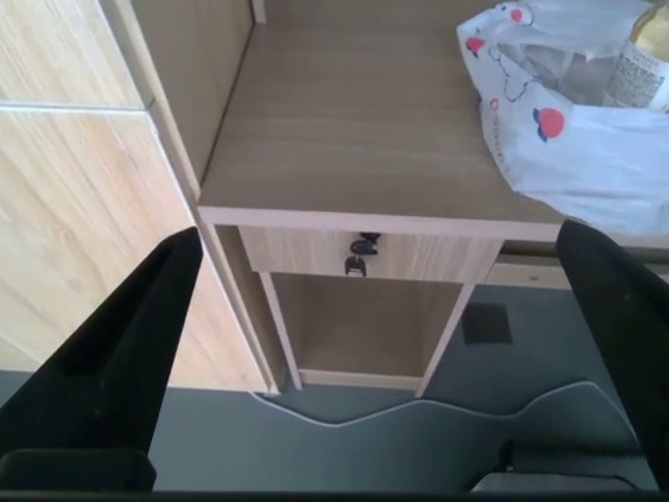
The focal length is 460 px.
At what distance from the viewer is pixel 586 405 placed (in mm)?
1045

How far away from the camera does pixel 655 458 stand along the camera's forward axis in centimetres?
9.0

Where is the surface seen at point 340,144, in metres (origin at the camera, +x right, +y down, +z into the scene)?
(0.007, -0.115, 0.508)

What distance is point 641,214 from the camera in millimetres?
413

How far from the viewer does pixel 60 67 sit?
0.346 meters

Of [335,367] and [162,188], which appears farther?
[335,367]

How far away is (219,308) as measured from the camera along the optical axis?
25.96 inches

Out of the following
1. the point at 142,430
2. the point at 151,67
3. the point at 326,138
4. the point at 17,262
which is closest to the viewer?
the point at 142,430

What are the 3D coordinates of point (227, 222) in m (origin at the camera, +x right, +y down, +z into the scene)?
(-0.109, -0.029, 0.478)

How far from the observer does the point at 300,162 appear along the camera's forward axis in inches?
19.41

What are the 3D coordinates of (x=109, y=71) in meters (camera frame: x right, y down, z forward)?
(-0.168, -0.133, 0.346)

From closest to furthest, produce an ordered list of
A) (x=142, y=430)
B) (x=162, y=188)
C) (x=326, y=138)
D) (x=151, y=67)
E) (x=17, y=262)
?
(x=142, y=430), (x=151, y=67), (x=162, y=188), (x=326, y=138), (x=17, y=262)

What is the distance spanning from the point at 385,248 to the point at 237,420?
70.0 cm

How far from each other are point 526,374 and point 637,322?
1099mm

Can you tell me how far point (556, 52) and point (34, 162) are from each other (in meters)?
0.583

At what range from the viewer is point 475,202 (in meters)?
0.457

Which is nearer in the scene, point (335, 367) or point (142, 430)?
point (142, 430)

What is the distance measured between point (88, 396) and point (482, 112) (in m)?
0.492

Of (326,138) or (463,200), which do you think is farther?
(326,138)

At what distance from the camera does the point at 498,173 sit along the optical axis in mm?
480

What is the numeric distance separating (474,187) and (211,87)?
29.6 cm

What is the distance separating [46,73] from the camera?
35.2 centimetres

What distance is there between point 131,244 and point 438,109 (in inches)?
15.28
